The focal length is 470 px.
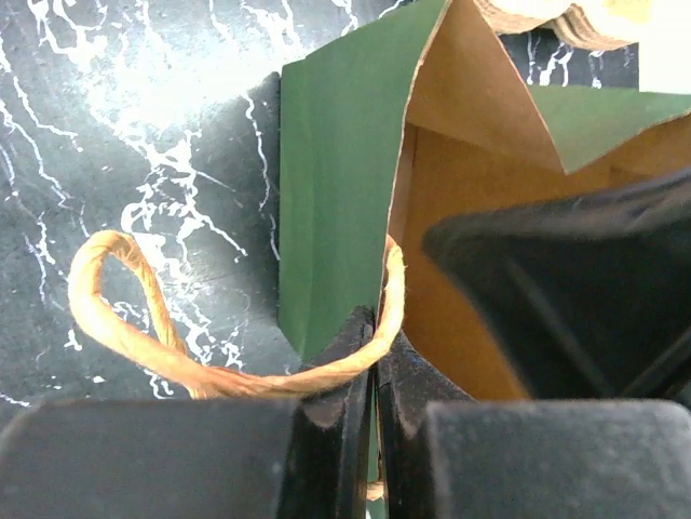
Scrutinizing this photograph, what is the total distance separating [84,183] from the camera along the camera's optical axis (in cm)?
32.6

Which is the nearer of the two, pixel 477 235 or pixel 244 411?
pixel 244 411

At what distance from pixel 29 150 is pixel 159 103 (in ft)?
0.279

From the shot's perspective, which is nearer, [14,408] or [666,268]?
[666,268]

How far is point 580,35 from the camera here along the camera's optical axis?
0.382 m

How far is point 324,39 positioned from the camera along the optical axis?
14.29 inches

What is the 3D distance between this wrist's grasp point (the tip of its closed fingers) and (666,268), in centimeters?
8.4

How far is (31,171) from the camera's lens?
12.37 inches

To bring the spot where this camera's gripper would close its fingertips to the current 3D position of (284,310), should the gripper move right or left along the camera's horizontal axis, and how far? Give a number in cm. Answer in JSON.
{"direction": "left", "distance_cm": 5.6}

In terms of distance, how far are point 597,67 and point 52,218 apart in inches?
20.22

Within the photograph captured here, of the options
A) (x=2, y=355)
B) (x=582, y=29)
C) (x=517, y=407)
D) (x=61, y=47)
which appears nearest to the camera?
(x=517, y=407)

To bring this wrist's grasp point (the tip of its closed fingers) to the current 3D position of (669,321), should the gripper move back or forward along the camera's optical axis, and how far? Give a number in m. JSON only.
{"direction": "back", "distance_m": 0.056}

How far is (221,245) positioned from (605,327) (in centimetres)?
30.5

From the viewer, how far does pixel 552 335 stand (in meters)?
0.125

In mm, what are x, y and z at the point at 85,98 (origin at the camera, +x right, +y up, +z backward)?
(-169, 105, -316)

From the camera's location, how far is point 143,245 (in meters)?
0.348

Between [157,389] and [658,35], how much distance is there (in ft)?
2.033

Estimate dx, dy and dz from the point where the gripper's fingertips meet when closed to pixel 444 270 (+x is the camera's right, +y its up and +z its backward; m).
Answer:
(0.024, 0.015, -0.006)

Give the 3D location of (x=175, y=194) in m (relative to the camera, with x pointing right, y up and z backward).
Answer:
(-0.123, 0.047, -0.349)

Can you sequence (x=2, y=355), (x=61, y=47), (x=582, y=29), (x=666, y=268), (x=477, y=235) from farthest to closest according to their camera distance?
1. (x=582, y=29)
2. (x=2, y=355)
3. (x=61, y=47)
4. (x=477, y=235)
5. (x=666, y=268)

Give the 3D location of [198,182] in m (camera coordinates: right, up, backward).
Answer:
(-0.108, 0.057, -0.353)

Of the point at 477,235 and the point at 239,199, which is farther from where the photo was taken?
the point at 239,199

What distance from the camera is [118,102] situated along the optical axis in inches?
12.72

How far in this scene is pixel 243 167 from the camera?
36.2 centimetres

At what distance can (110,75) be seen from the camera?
12.54 inches

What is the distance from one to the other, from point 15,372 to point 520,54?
1.606ft

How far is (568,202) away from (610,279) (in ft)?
0.082
